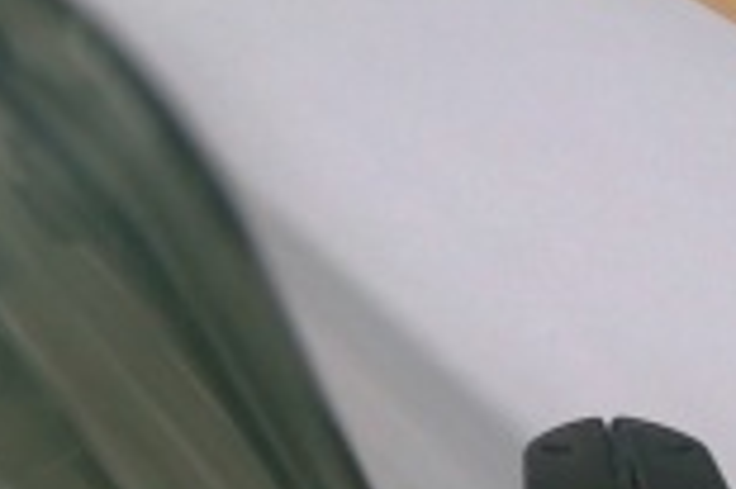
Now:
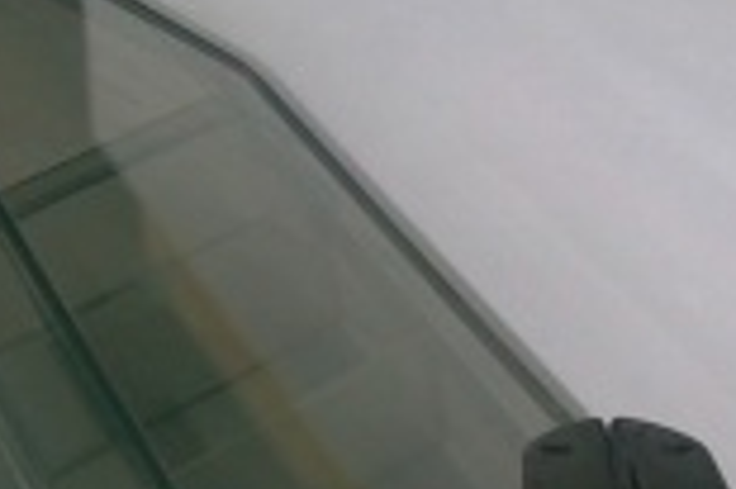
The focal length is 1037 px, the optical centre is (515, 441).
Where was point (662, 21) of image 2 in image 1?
[424, 42]
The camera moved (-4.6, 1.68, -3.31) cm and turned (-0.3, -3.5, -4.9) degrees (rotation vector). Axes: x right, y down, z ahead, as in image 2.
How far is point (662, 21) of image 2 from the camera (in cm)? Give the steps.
Same point in image 1: (424, 42)
Lens distortion: small
Corrected for the turn = (424, 42) rotated by (0.3, 3.5, 4.9) degrees = (522, 33)
Disparity in x = 522 - 662 = -140 px
Pixels from centre = 522 - 515 = 7 px
Depth = (focal length * move right - pixels from centre * move ahead) / disparity = (1037 * (-4.6) - 7 * (-3.31)) / (-140) = (-4770.2 - (-23.17)) / (-140) = -4747.03 / (-140) = 33.9 cm
